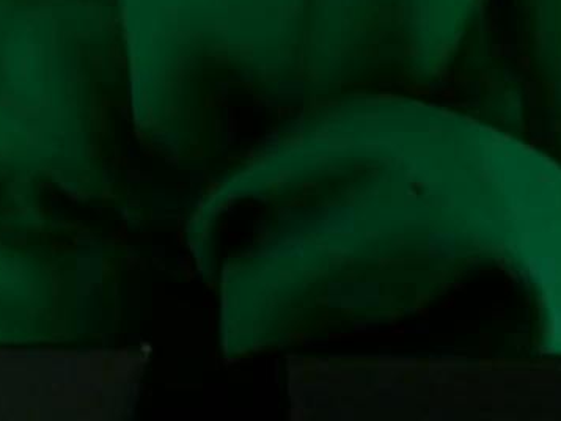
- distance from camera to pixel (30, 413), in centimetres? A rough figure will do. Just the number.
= 3
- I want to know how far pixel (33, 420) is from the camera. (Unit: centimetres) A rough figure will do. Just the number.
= 3
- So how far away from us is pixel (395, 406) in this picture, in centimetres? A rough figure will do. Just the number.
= 3
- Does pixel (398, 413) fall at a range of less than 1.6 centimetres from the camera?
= no
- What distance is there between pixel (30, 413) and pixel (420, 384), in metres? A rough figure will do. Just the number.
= 0.02
